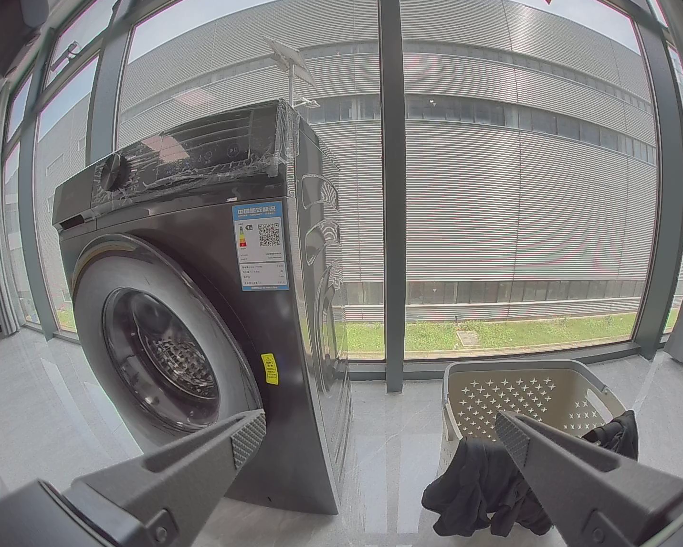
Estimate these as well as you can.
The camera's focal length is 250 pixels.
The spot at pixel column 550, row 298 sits 859 millimeters from the camera.
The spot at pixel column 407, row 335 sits 998 millimeters from the camera.
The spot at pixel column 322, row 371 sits 415 millimeters from the camera.
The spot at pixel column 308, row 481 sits 407 millimeters from the camera.
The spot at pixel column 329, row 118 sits 837 millimeters from the camera.
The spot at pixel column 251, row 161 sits 266 millimeters from the camera.
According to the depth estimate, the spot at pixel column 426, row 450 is 613 millimeters from the camera.
